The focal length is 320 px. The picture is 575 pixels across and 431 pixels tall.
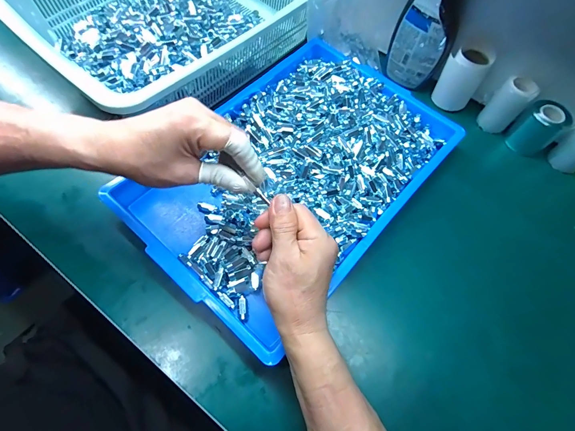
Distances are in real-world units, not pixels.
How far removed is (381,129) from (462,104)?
187mm

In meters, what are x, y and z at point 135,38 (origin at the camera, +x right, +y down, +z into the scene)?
(-0.197, -0.229, 0.412)

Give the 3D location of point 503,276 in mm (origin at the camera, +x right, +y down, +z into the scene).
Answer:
(318, 90, 469)

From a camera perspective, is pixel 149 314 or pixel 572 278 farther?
pixel 572 278

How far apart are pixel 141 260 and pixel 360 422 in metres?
0.303

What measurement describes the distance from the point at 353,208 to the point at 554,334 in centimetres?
29.6

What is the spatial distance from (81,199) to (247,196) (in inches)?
9.04

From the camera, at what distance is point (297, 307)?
0.903 ft

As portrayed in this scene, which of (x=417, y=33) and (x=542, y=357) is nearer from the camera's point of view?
(x=542, y=357)

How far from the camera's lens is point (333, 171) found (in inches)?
16.76

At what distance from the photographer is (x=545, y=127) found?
472 millimetres

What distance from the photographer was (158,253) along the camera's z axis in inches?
14.50

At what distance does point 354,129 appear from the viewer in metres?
0.444

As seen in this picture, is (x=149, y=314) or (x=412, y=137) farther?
(x=412, y=137)

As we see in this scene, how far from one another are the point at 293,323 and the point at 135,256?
24.0 cm

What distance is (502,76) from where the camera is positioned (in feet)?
1.595

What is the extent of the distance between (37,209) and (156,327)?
0.226 metres

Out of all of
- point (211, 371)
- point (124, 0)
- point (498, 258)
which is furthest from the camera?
point (124, 0)

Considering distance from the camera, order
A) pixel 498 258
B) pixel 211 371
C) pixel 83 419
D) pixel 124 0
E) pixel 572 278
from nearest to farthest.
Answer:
pixel 211 371
pixel 83 419
pixel 572 278
pixel 498 258
pixel 124 0

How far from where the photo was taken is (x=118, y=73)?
16.08 inches

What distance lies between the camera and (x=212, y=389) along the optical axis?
0.338 metres

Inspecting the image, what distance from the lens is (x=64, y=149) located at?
261 mm

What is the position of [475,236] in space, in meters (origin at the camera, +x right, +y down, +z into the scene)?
(0.298, 0.033, 0.503)
